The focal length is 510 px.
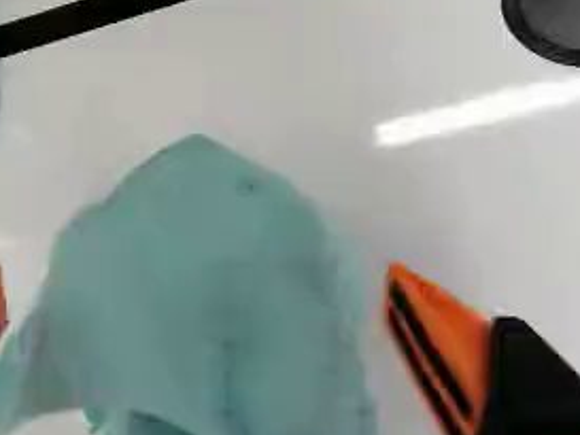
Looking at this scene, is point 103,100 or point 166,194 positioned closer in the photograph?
point 166,194

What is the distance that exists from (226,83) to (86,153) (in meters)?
0.110

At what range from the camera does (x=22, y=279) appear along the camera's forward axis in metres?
0.312

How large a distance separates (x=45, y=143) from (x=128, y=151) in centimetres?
6.3

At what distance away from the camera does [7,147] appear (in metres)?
0.333

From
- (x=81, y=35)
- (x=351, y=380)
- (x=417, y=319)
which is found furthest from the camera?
(x=81, y=35)

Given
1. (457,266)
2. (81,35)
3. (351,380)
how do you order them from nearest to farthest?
1. (351,380)
2. (457,266)
3. (81,35)

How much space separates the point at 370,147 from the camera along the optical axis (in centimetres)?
33.7

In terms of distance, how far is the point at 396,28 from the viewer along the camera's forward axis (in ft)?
1.174

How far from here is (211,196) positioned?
0.266 m

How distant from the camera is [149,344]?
0.250m

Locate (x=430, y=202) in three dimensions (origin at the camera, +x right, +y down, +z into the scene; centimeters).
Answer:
(8.2, -1.1, 33.0)

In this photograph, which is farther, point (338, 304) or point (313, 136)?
point (313, 136)

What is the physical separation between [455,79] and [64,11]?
28.8 cm

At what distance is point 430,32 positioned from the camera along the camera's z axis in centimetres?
35.7

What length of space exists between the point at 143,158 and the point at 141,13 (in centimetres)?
12.8

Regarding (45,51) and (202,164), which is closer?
(202,164)

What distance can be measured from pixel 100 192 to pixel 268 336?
0.513 feet

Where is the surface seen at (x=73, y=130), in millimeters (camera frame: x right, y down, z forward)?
(-153, -62, 337)

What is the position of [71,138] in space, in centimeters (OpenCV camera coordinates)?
(-15.4, -5.6, 33.5)

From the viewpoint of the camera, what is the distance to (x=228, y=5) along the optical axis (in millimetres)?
361

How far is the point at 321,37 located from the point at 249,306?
8.00 inches

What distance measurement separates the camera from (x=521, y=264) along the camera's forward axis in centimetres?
32.2
